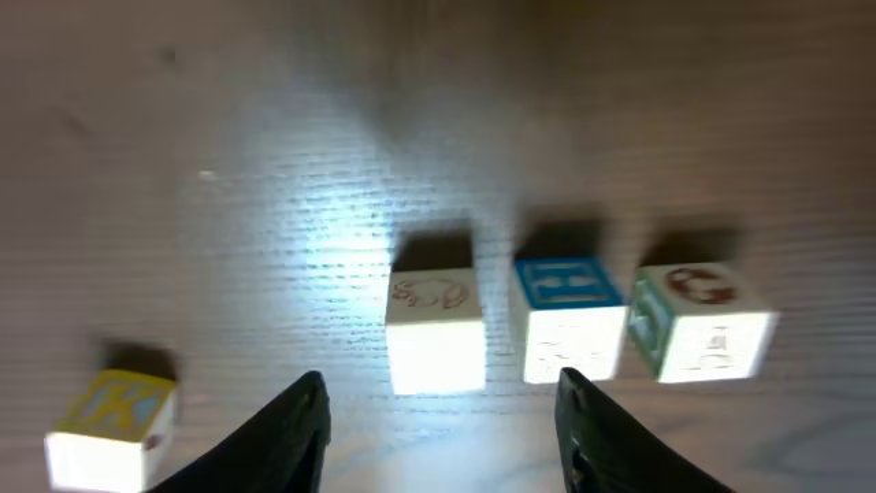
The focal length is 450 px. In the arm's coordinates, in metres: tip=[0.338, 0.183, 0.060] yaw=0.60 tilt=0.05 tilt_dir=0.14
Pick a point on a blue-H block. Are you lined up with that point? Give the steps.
Blue-H block: pixel (567, 282)
Spot straight below the gripper: (426, 255)
Error right in the picture ~ 0.047 m
Error up in the picture ~ -0.003 m
Picture right, in the arm's axes = (cos(yaw), sin(yaw)) = (cos(0.60), sin(0.60)) = (0.825, 0.565)
Picture up, in the arm's axes = (-sin(yaw), cos(yaw)) = (-0.565, 0.825)
Move = error right * picture right + error up * picture up = 0.047 * (0.825, 0.565) + (-0.003) * (-0.565, 0.825) = (0.040, 0.024) m
Goal = tip + move = (0.338, 0.183) + (0.040, 0.024) = (0.378, 0.207) m
Length of the move = sqrt(0.040**2 + 0.024**2) = 0.047 m
Lined up (within 0.02 m)? 0.047 >= 0.02, so no
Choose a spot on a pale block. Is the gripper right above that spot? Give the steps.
Pale block: pixel (435, 340)
Spot straight below the gripper: (426, 255)
Error right in the picture ~ 0.003 m
Error up in the picture ~ -0.015 m
Picture right, in the arm's axes = (cos(yaw), sin(yaw)) = (cos(0.60), sin(0.60)) = (0.825, 0.565)
Picture up, in the arm's axes = (-sin(yaw), cos(yaw)) = (-0.565, 0.825)
Move = error right * picture right + error up * picture up = 0.003 * (0.825, 0.565) + (-0.015) * (-0.565, 0.825) = (0.011, -0.011) m
Goal = tip + move = (0.338, 0.183) + (0.011, -0.011) = (0.349, 0.172) m
Length of the move = sqrt(0.011**2 + (-0.011)**2) = 0.016 m
Lined up (within 0.02 m)? 0.016 < 0.02, so yes
